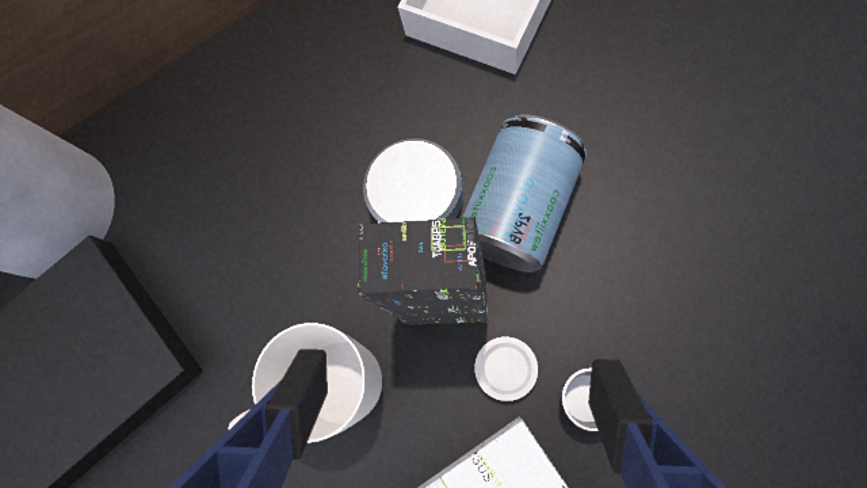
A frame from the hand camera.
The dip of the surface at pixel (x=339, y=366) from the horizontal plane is 0 deg.
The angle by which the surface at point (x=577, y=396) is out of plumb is 90 deg.
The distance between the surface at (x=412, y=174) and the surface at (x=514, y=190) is 0.098 metres.
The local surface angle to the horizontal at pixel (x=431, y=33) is 90 deg.
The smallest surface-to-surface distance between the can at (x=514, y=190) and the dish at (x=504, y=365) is 0.055 metres.
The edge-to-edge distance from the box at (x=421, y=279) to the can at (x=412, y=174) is 0.031 metres.
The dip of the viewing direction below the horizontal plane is 75 deg.
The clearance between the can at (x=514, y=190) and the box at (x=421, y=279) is 0.011 metres.
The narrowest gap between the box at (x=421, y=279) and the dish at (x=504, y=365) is 0.016 metres.
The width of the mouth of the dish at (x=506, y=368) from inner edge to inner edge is 0.041 metres.
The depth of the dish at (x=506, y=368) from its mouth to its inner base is 0.009 metres.
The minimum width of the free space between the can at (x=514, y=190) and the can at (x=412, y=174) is 0.011 metres.
